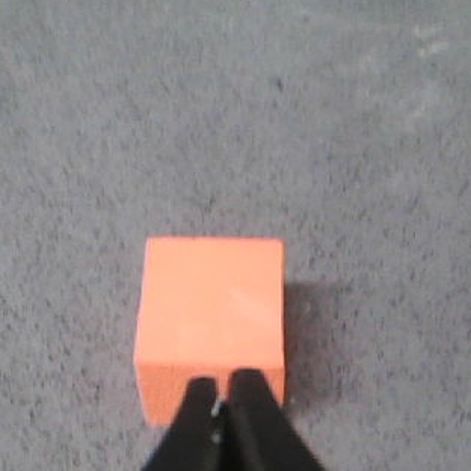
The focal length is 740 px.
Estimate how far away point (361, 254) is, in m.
0.39
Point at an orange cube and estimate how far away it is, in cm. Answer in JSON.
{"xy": [209, 319], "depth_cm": 29.5}
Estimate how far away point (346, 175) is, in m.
0.43
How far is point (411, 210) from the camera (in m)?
0.41
